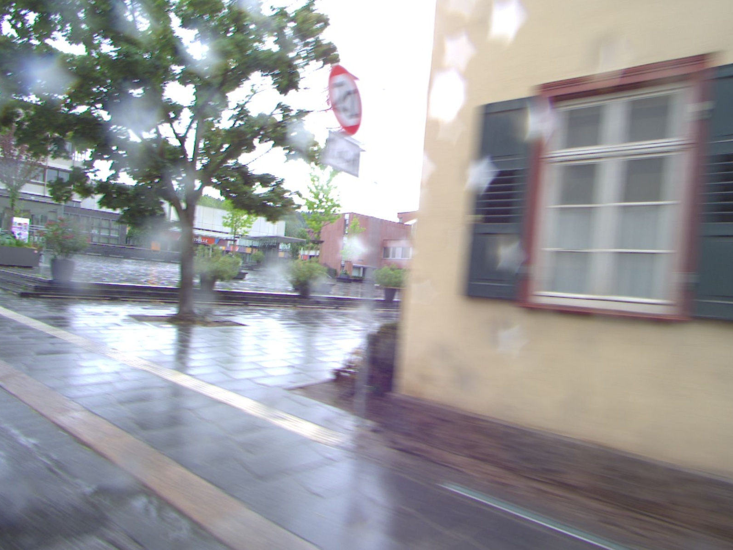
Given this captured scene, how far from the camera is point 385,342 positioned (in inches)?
200

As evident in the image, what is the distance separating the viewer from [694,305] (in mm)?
2698

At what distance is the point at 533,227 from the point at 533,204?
0.17 metres

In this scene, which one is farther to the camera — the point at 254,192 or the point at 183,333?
the point at 254,192

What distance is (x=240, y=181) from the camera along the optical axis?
33.1ft

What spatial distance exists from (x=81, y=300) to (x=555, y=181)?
13.1 m

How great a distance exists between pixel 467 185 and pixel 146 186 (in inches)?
346

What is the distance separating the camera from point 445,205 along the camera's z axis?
151 inches

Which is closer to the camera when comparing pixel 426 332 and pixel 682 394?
pixel 682 394

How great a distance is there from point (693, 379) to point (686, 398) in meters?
0.12

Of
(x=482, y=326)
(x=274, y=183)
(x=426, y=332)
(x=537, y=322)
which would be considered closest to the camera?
(x=537, y=322)

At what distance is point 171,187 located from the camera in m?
9.85

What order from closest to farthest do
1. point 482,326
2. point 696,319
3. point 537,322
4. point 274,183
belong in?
point 696,319
point 537,322
point 482,326
point 274,183

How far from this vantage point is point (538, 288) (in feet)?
11.0

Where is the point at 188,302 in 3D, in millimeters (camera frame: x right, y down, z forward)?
(-3963, 586, 10168)

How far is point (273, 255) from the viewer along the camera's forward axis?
211 ft

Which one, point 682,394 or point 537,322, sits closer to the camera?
point 682,394

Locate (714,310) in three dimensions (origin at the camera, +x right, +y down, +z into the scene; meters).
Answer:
(2.07, 0.20, 2.63)

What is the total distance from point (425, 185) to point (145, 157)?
23.4ft

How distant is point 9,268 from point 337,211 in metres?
13.4

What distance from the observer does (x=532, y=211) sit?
3375mm

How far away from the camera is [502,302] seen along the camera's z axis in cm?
343

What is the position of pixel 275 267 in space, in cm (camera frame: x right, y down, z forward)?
(-1176, -87, 5891)
